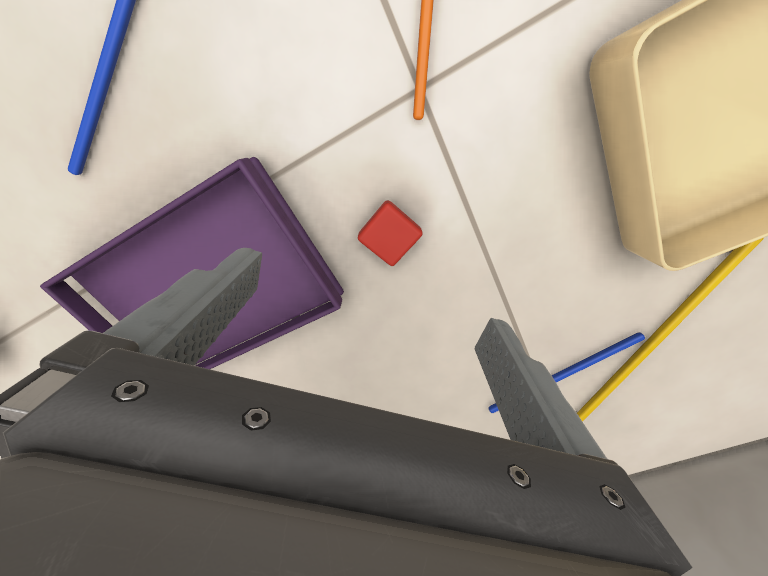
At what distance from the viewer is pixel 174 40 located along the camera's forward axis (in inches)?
8.75

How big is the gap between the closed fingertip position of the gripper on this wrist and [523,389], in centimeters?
7.3

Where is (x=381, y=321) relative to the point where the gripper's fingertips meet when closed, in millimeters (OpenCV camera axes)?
(1, 27, 174)

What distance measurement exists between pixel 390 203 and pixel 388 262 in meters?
0.051

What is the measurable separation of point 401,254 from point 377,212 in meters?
0.041

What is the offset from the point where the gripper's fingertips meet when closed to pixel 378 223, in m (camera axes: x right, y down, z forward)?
(-0.001, -0.061, 0.109)

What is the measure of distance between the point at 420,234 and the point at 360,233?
0.051 meters

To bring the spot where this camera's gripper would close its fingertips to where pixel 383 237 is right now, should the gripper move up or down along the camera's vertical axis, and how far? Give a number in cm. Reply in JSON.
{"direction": "up", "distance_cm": 5.0}

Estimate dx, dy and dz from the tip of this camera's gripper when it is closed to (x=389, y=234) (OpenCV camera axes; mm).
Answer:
(9, -53, 114)

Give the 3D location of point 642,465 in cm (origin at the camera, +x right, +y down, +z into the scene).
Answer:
(34.9, 24.0, 42.7)

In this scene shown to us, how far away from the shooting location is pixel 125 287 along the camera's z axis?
0.301 m

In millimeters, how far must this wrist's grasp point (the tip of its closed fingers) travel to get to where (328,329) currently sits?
190

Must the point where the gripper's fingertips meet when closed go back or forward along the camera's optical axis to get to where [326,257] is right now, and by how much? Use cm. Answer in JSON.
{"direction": "forward", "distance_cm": 14.2}

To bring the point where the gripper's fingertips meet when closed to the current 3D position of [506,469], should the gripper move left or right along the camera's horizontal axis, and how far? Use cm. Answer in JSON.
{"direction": "right", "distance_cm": 2.8}

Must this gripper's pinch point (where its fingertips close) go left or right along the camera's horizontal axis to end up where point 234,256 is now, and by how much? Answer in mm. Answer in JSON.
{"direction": "left", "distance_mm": 57}

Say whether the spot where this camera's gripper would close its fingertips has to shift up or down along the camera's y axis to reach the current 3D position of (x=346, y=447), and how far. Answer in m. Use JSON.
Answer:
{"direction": "down", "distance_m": 0.020}

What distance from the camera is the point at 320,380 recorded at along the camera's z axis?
1.190ft

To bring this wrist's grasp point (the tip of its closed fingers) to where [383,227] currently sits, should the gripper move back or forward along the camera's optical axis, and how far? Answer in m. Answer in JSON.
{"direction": "forward", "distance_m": 0.111}

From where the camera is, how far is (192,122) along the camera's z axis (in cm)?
24.5

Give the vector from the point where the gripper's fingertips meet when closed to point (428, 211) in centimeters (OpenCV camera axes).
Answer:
(4.3, -7.4, 12.3)
